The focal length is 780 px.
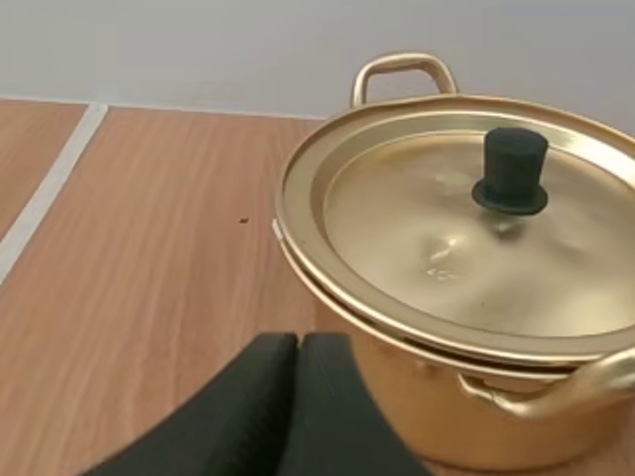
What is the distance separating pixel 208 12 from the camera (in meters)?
0.457

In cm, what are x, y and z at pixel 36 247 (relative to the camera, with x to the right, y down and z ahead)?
(-13.2, 0.4, 37.9)

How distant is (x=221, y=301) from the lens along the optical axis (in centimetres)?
35.1

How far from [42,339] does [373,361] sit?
148 millimetres

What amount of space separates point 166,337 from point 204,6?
21.6 cm

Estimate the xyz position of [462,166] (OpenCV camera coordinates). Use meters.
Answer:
(0.058, -0.029, 0.304)

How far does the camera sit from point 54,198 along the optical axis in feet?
1.352

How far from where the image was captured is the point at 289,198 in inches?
11.31

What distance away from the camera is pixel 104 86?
19.29 inches

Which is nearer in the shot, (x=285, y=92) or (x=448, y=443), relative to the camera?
(x=448, y=443)

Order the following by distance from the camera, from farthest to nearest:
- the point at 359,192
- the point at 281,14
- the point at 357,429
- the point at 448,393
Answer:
the point at 281,14, the point at 359,192, the point at 448,393, the point at 357,429

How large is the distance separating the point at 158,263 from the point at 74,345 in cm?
6.0

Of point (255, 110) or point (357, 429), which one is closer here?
point (357, 429)

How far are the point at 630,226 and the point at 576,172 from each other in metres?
0.043

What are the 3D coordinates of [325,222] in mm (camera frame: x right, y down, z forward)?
(3, -6, 281)

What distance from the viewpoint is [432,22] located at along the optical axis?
1.478 ft

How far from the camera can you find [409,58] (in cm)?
35.5

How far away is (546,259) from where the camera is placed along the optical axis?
249mm

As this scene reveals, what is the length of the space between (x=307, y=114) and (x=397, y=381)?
27.1cm

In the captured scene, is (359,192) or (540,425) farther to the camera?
(359,192)

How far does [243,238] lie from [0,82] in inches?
8.43

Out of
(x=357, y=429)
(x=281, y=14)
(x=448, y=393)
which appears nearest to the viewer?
(x=357, y=429)

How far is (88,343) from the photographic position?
32.8 centimetres
